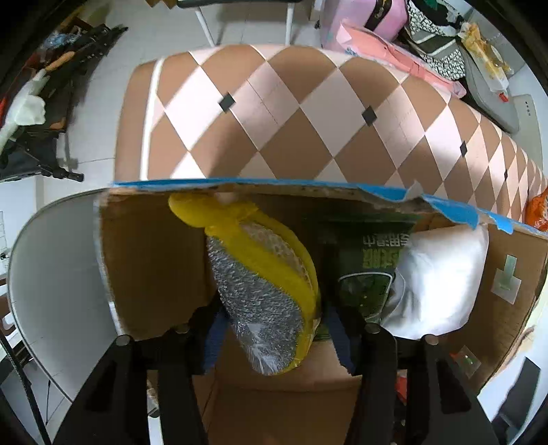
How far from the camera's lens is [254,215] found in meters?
0.087

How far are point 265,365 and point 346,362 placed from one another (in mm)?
55

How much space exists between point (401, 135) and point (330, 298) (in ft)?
0.504

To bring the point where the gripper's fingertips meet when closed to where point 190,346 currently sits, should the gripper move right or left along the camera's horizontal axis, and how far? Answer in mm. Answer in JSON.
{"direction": "left", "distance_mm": 33}

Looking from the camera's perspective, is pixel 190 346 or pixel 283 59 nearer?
pixel 190 346

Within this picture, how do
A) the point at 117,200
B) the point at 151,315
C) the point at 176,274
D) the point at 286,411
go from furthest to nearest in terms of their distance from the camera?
the point at 286,411 → the point at 176,274 → the point at 151,315 → the point at 117,200

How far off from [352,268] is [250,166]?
108mm

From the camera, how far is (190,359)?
0.064 meters

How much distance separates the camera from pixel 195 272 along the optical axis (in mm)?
150

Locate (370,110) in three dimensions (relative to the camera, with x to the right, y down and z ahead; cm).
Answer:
(8.0, -10.3, 14.3)

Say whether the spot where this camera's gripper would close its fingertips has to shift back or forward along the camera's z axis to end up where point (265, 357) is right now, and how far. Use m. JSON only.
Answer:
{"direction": "back", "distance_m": 0.031}

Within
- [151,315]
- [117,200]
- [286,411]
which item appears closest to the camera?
[117,200]

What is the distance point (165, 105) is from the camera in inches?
5.76

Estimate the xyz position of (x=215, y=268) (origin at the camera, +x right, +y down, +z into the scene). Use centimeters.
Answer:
(-2.5, 1.5, 8.6)

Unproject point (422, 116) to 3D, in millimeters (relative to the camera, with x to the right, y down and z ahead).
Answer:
(138, -109, 138)

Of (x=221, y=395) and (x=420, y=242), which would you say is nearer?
(x=420, y=242)

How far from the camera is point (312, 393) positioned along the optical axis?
0.686 ft

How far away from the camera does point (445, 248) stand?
119 mm

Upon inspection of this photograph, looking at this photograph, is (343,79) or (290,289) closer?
(290,289)

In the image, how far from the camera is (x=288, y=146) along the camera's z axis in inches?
6.13

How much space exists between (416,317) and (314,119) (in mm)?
178

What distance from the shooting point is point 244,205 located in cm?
8.6

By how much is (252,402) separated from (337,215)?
0.779 ft

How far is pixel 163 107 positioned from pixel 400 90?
0.217 meters

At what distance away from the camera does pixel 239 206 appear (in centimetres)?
8.5

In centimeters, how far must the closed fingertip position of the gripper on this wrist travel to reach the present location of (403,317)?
11.0

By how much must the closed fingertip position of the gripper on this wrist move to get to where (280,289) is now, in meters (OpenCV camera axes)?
(0.002, -0.011, -0.045)
